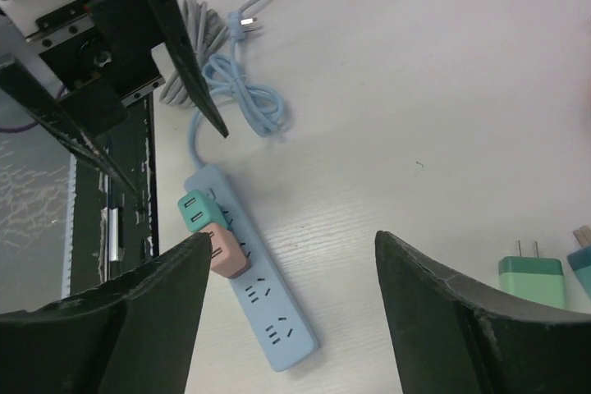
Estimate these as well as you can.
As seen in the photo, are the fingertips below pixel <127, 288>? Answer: no
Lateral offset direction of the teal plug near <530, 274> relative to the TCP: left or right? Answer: right
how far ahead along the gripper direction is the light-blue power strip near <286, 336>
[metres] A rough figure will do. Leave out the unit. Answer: 0.02
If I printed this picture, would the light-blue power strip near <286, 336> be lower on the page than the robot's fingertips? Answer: yes
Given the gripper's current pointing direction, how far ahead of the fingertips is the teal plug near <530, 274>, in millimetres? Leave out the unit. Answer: 47
